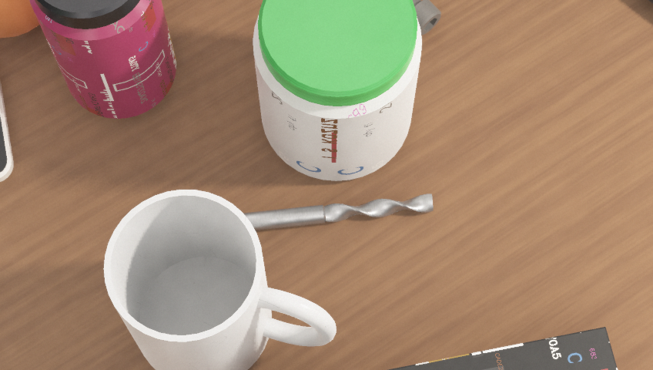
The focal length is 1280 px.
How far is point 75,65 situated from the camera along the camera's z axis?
2.155 ft

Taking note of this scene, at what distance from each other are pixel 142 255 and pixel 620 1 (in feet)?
1.042

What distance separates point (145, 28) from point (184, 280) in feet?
0.450

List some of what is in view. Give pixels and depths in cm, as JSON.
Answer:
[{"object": "mug", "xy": [199, 285], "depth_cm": 68.3}]

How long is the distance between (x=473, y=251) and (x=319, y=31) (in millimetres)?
158

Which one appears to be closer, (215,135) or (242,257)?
(242,257)

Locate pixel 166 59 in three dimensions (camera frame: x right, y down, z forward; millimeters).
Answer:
(-87, -68, 694)

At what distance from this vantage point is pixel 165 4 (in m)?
0.746

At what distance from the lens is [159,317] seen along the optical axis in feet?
2.219

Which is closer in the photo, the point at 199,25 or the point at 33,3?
the point at 33,3

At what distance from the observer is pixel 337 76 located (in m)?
0.607

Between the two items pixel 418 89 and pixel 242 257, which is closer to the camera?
pixel 242 257

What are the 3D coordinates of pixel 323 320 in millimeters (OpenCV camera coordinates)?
(-2, 64, 602)

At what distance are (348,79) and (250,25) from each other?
0.152 meters

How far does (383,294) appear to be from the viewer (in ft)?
2.248

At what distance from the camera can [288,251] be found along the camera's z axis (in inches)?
27.30

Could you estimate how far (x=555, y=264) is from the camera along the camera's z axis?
2.266 feet

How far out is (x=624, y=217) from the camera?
700 mm
